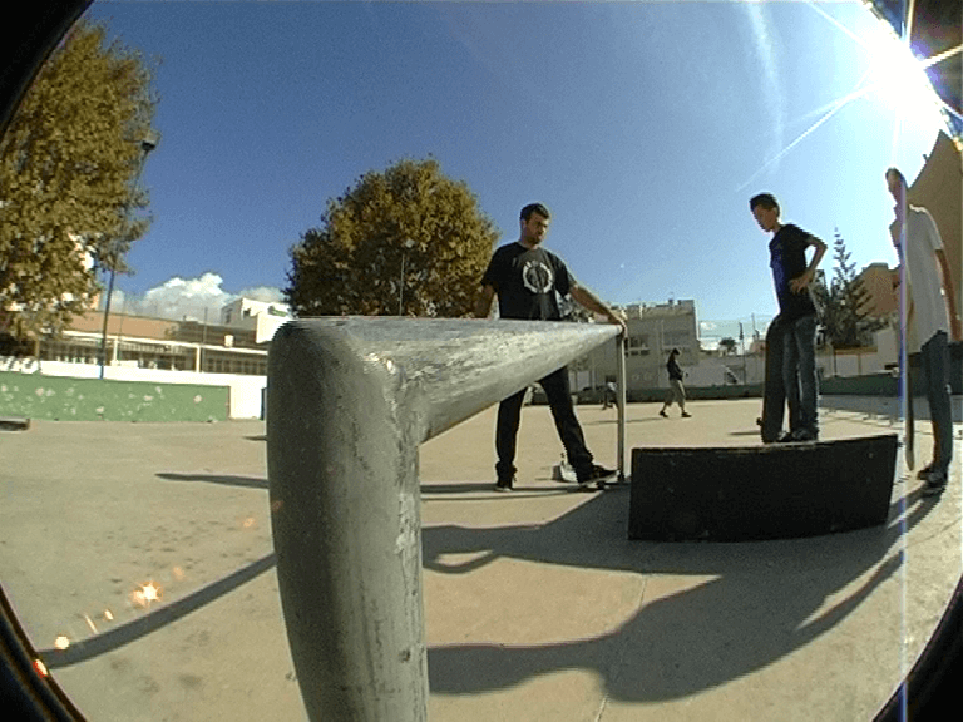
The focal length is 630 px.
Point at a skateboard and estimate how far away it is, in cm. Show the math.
Pixel: (773, 386)
Edges: (771, 443), (775, 319)
Size in the image = √((775 - 771)² + (443 - 319)²) = 124 px
True size ≈ 76.5 cm
Distance = focal length × true size / size in the image = 630 × 76.5 / 124 = 388.7 cm
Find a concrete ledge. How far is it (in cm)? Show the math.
Pixel: (761, 489)
Edges: (631, 499), (892, 479)
Size in the image = √((892 - 631)² + (499 - 479)²) = 262 px
True size ≈ 162.2 cm
Distance = focal length × true size / size in the image = 630 × 162.2 / 262 = 390.0 cm
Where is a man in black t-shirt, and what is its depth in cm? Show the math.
Pixel: (538, 301)
Edges: (526, 206), (581, 486)
Size in the image = √((581 - 526)² + (486 - 206)²) = 285 px
True size ≈ 161.8 cm
Distance = focal length × true size / size in the image = 630 × 161.8 / 285 = 357.7 cm
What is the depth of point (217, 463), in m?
3.41
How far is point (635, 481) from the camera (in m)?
4.03
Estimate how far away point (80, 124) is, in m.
3.09
